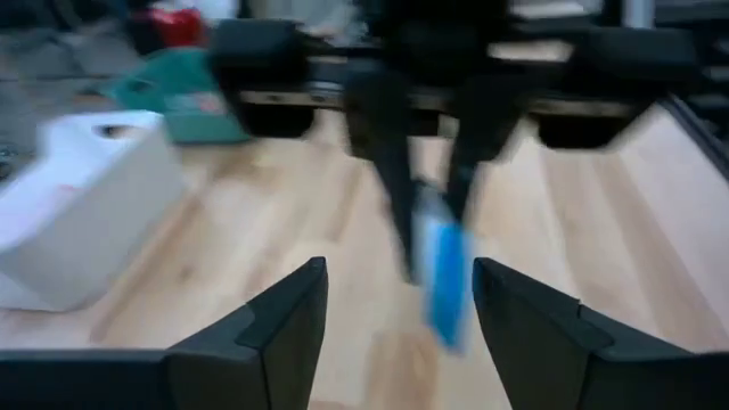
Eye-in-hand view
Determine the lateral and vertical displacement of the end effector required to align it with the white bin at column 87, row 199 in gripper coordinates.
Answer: Left 235 millimeters; down 38 millimeters.
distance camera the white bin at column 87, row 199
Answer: 292 millimeters.
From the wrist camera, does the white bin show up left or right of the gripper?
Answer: Left.
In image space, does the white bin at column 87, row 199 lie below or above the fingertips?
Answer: Above.
